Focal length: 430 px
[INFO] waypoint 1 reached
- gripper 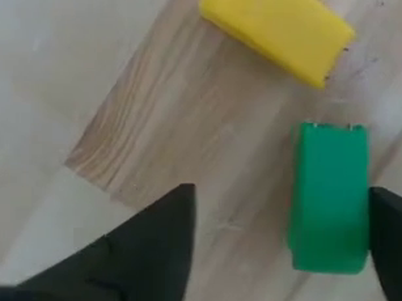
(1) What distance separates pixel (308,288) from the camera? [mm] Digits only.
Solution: 126
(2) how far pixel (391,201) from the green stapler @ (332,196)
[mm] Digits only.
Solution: 16
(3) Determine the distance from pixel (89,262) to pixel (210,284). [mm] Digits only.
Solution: 67
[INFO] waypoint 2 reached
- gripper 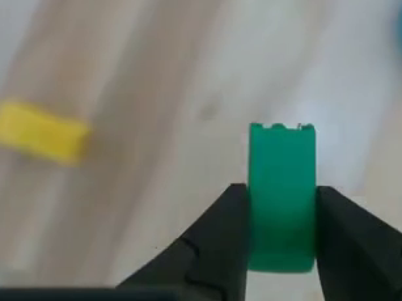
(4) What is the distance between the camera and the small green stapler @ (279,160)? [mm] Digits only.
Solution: 102
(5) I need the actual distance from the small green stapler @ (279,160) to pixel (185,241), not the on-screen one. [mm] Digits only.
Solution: 37
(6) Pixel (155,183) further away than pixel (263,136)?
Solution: yes
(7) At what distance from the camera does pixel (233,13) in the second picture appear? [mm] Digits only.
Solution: 205
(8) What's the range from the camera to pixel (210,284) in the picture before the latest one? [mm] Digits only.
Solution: 129
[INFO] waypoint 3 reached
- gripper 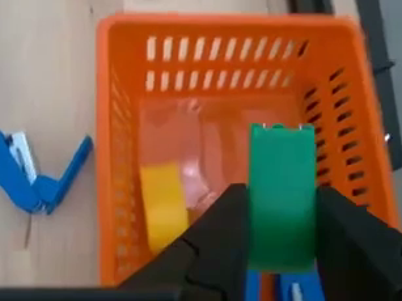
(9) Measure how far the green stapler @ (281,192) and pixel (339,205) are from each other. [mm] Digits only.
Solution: 13
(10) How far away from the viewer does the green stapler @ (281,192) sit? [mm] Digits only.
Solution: 97
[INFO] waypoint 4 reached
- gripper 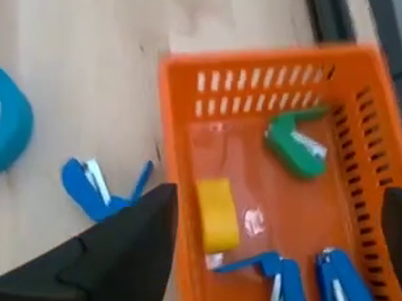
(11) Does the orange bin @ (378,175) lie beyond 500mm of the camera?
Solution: no
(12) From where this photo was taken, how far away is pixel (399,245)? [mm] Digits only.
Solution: 93
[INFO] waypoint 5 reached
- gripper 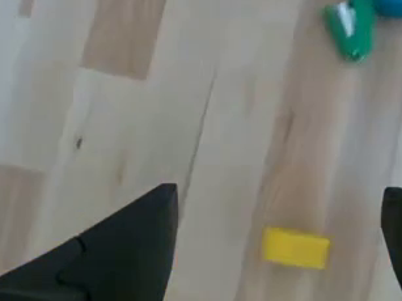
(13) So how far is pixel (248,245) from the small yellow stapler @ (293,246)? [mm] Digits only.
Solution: 32
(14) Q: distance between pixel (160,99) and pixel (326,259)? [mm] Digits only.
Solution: 145
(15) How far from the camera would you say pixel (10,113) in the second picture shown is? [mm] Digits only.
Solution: 190
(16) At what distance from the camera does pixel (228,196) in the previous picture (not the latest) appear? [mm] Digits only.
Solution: 220
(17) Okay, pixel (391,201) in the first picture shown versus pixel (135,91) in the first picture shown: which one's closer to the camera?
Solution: pixel (391,201) in the first picture shown
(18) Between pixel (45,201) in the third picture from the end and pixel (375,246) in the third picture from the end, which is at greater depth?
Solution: pixel (45,201) in the third picture from the end
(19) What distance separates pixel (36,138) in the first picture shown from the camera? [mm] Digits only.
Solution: 127
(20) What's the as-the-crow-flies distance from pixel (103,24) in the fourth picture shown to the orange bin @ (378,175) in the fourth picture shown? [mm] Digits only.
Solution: 185
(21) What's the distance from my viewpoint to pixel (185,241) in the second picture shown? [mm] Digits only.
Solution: 75
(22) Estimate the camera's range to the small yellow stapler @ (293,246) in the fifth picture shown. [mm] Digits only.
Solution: 244
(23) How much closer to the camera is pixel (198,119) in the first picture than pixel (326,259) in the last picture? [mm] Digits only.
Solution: 135
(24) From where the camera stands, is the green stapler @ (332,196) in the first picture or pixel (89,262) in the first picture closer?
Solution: pixel (89,262) in the first picture
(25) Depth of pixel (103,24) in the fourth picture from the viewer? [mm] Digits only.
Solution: 265
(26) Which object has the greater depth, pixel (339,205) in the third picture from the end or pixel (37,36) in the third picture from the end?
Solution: pixel (37,36) in the third picture from the end
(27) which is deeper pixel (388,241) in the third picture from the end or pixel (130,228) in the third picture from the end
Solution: pixel (130,228) in the third picture from the end
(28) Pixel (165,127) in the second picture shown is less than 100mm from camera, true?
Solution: no
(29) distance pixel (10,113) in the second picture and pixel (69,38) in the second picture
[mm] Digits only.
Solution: 45
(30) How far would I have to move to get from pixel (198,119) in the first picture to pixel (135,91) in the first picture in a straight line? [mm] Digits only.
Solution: 19
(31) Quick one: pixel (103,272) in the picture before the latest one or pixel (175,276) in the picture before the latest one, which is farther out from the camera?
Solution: pixel (175,276) in the picture before the latest one
